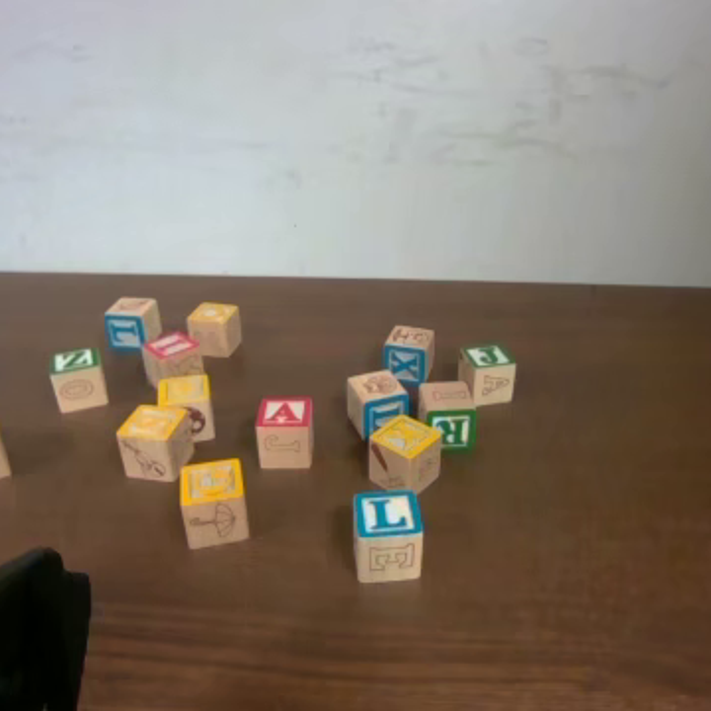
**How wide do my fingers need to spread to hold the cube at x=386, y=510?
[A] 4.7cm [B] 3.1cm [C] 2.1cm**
B

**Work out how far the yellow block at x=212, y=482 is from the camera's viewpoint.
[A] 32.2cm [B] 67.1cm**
A

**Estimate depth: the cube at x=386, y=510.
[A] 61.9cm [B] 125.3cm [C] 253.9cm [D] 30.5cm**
D

